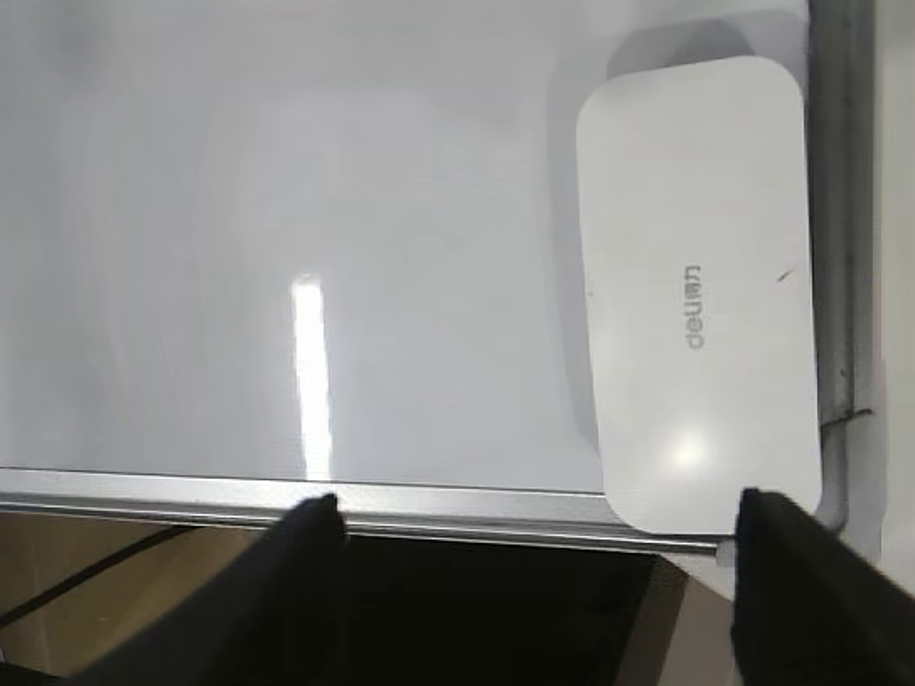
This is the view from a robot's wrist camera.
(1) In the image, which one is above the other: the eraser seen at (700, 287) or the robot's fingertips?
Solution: the eraser seen at (700, 287)
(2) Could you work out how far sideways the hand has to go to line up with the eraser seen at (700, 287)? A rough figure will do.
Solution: 5 cm right
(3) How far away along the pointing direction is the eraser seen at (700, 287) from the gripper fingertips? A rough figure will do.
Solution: 12 cm
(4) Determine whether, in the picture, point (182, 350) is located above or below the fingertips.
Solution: above
